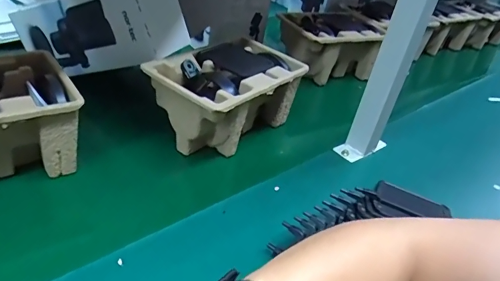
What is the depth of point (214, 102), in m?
0.563
